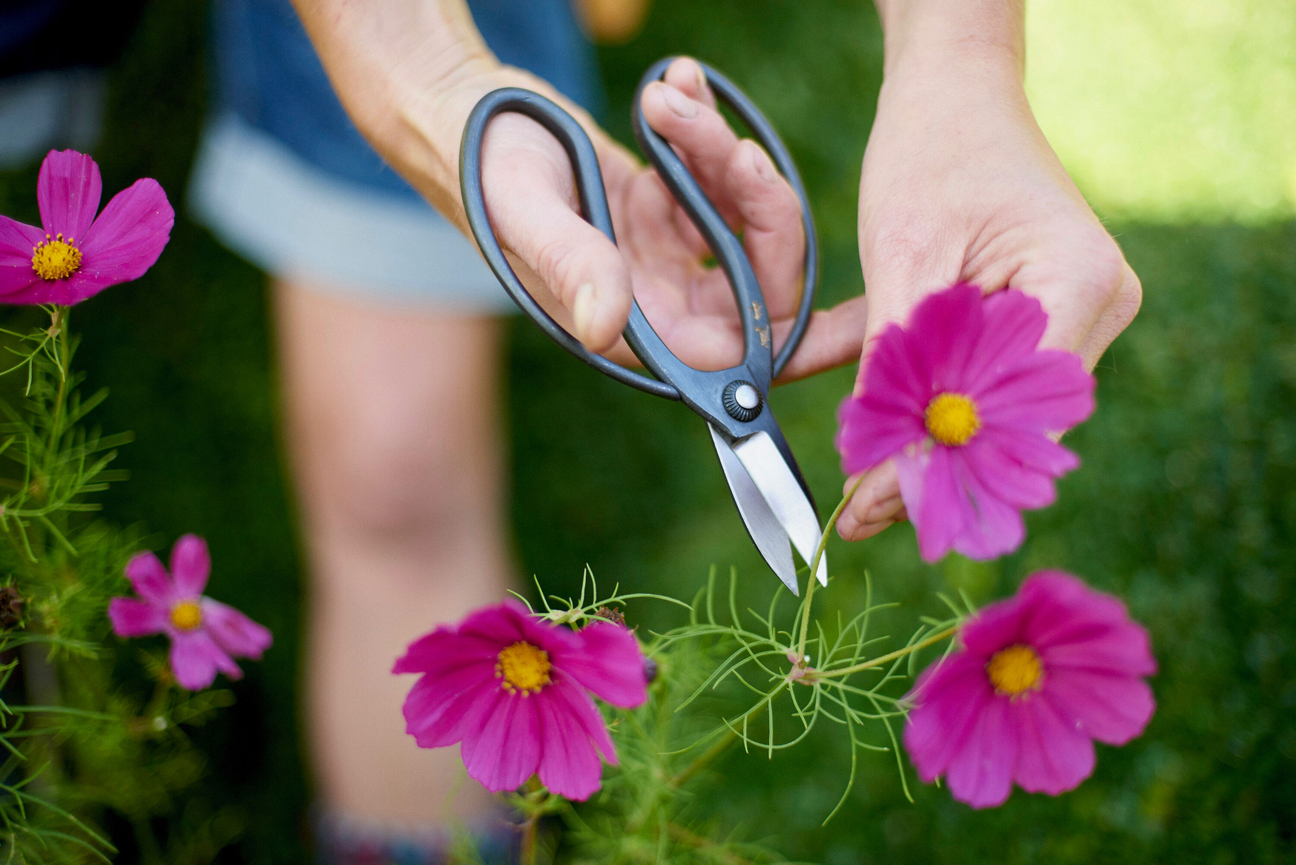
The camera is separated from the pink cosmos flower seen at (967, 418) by 14 in.
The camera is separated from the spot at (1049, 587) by 14 in.
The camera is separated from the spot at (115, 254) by 16 in.
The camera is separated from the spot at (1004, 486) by 14 in.
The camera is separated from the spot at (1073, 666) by 15 in.
